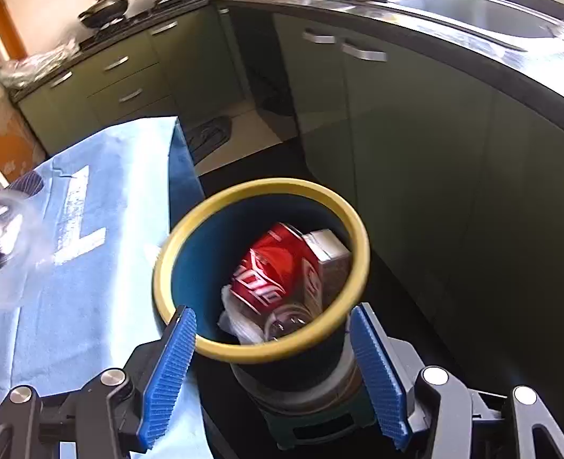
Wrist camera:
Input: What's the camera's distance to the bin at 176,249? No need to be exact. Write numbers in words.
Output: Thirty-seven centimetres
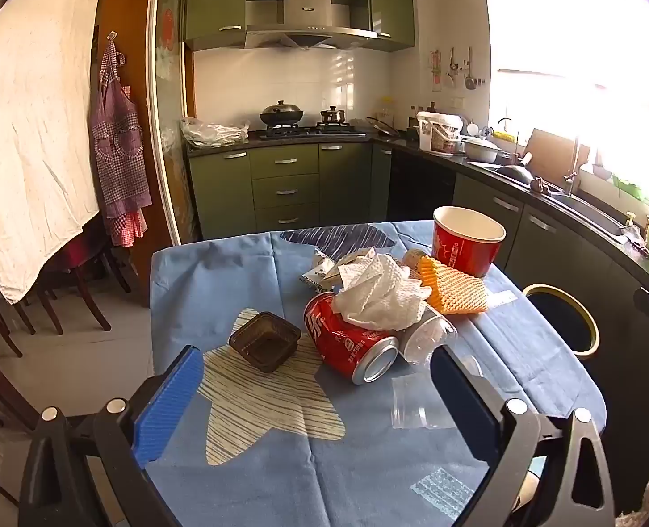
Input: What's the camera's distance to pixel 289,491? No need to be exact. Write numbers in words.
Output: Eighteen centimetres
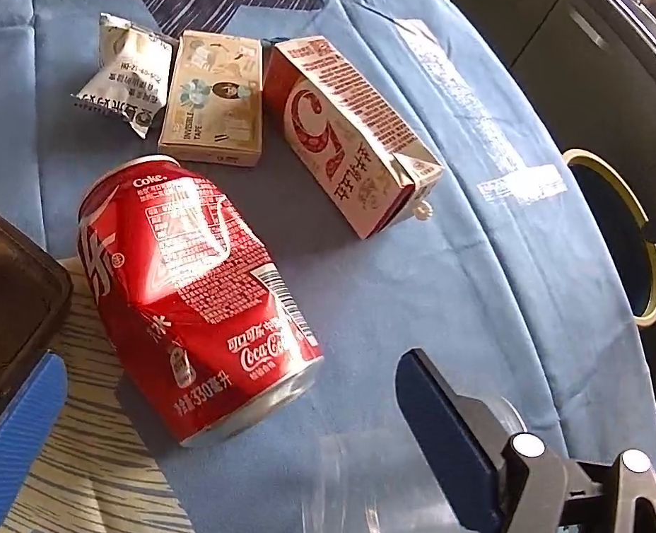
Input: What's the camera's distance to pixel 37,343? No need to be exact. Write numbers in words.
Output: Fifteen centimetres
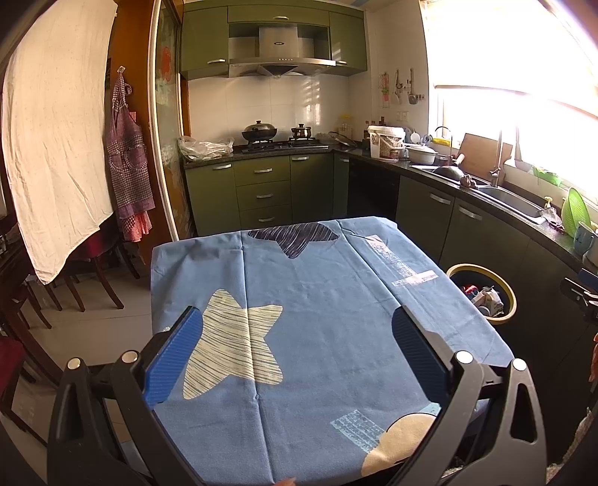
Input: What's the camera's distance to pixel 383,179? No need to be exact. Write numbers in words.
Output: One hundred thirty-one centimetres
